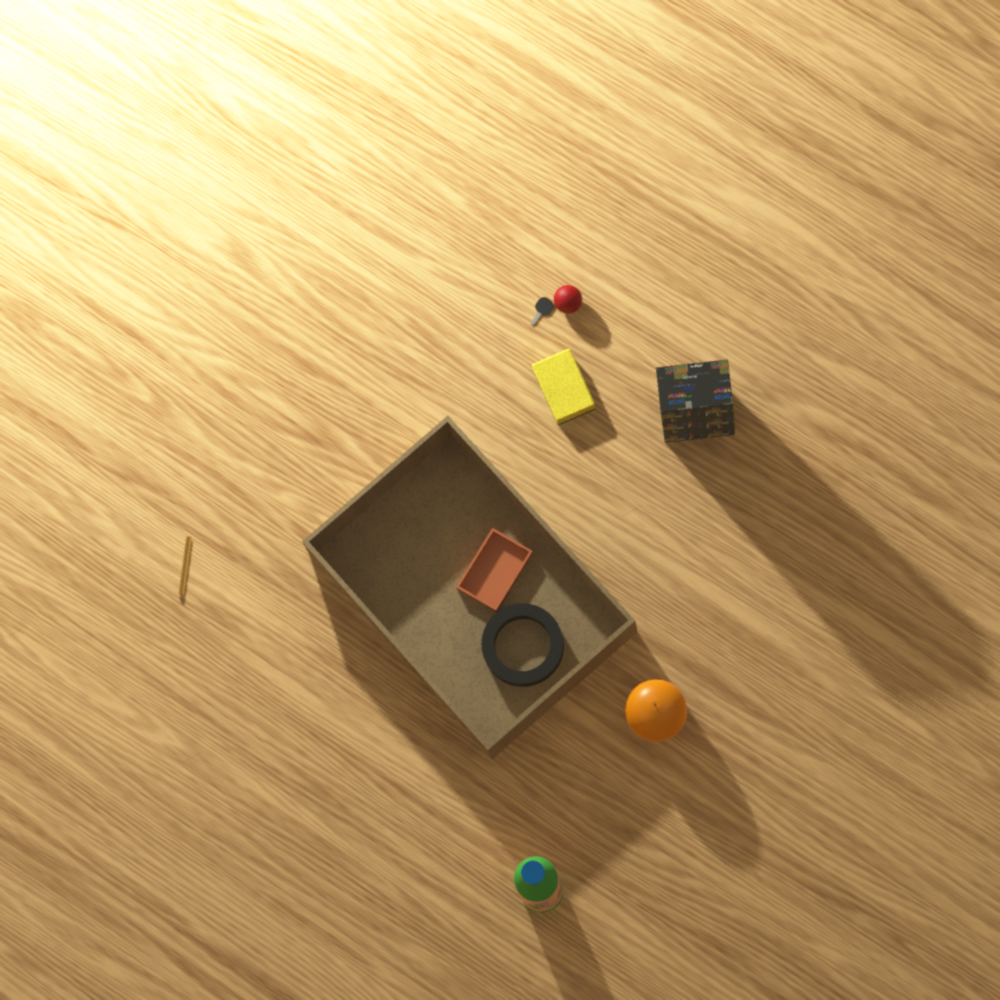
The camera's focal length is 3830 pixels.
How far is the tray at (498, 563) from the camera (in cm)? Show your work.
True span ~ 9.5 cm
Edge pixels: (476, 600), (513, 540)
Apparent span = sqrt((513 - 476)**2 + (600 - 540)**2) = 70 px
Distance = focal length * true span / apparent span = 3830 * 9.5 / 70 = 519.8 cm
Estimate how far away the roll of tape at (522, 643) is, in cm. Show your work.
True span ~ 11.0 cm
Edge pixels: (493, 673), (551, 615)
Apparent span = sqrt((551 - 493)**2 + (673 - 615)**2) = 82 px
Distance = focal length * true span / apparent span = 3830 * 11.0 / 82 = 513.8 cm
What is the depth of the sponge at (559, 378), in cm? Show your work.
True span ~ 9.1 cm
Edge pixels: (550, 357), (577, 416)
Apparent span = sqrt((577 - 550)**2 + (416 - 357)**2) = 65 px
Distance = focal length * true span / apparent span = 3830 * 9.1 / 65 = 536.2 cm
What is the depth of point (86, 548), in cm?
522.9
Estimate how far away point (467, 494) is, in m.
5.20
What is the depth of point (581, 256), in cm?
527.4
